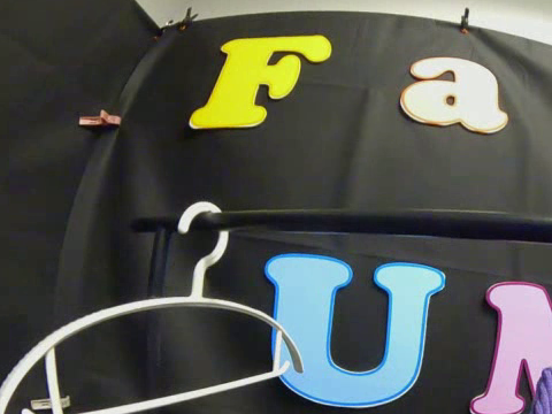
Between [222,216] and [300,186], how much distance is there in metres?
0.411

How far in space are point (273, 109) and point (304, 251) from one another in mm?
370

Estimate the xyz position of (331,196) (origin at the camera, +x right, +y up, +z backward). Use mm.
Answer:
(103, 24, -683)

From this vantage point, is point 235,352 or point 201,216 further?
point 235,352

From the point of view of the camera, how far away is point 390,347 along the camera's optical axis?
531 mm

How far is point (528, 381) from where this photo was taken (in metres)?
0.442

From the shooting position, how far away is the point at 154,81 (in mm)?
950

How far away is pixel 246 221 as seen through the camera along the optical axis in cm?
29.3

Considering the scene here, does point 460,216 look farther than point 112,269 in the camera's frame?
No

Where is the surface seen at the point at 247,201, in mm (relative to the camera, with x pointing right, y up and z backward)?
(-56, 13, -726)

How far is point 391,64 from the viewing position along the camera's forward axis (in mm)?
770

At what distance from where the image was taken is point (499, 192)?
601mm

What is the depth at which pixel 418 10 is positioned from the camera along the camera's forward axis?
0.867 m

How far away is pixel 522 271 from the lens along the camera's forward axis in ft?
1.711

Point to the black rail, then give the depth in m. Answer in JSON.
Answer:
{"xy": [534, 228], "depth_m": 0.164}

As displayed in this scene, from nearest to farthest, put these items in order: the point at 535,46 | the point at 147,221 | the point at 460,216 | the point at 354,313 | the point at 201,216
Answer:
the point at 460,216, the point at 201,216, the point at 147,221, the point at 354,313, the point at 535,46

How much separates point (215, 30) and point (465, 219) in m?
1.042

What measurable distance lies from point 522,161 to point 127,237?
0.851 meters
